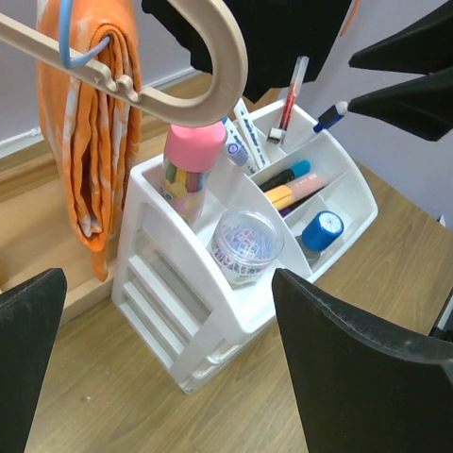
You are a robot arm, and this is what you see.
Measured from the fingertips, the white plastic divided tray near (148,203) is 0.173 m away.
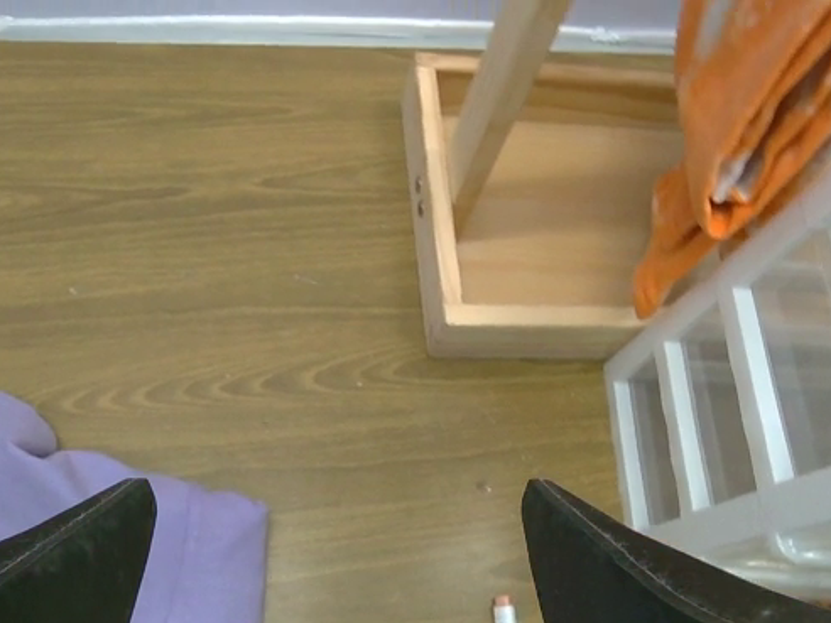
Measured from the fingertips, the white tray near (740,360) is 0.287 m away.
